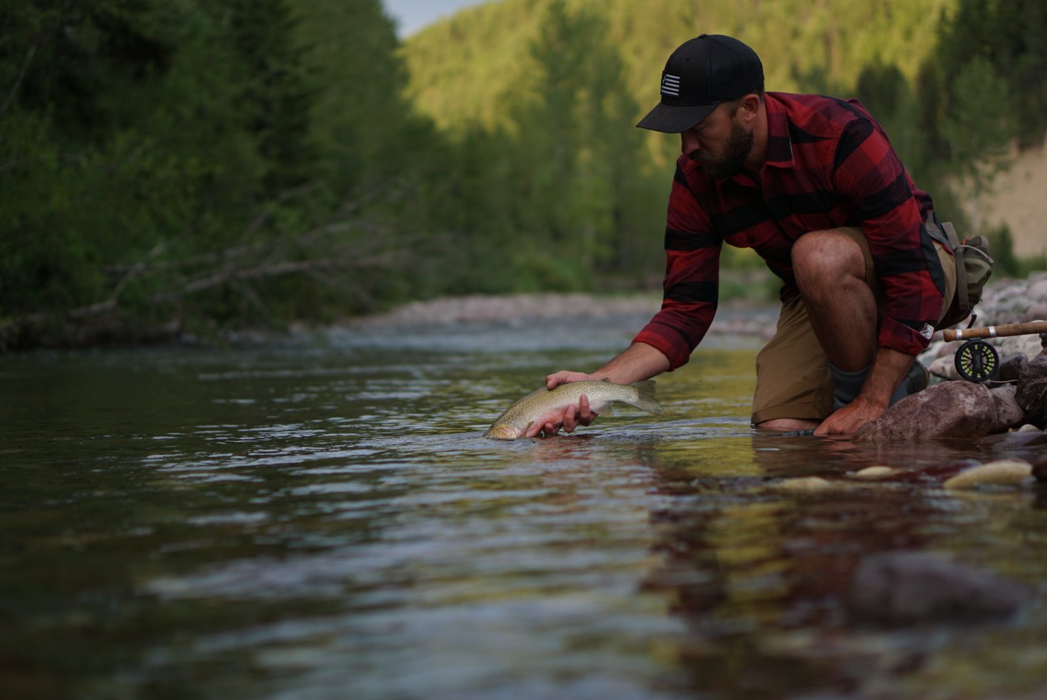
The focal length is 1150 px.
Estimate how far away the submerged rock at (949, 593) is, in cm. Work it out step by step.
Edge pixels: (848, 588), (1027, 590)
Physical span ≈ 29.8 cm
Apparent span = √((1027 - 848)² + (590 - 588)²) = 179 px
Depth = focal length · physical span / apparent span = 1150 · 29.8 / 179 = 191.5 cm
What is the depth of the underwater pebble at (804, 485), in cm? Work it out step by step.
Edge pixels: (773, 485), (834, 485)
Physical span ≈ 17.2 cm
Apparent span = 834 - 773 = 61 px
Depth = focal length · physical span / apparent span = 1150 · 17.2 / 61 = 324.3 cm
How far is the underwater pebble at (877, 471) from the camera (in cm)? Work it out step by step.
Edge pixels: (855, 472), (900, 472)
Physical span ≈ 13.3 cm
Apparent span = 900 - 855 = 45 px
Depth = focal length · physical span / apparent span = 1150 · 13.3 / 45 = 339.9 cm
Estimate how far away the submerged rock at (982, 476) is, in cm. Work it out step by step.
Edge pixels: (944, 482), (1032, 474)
Physical span ≈ 24.2 cm
Apparent span = √((1032 - 944)² + (482 - 474)²) = 88 px
Depth = focal length · physical span / apparent span = 1150 · 24.2 / 88 = 316.2 cm
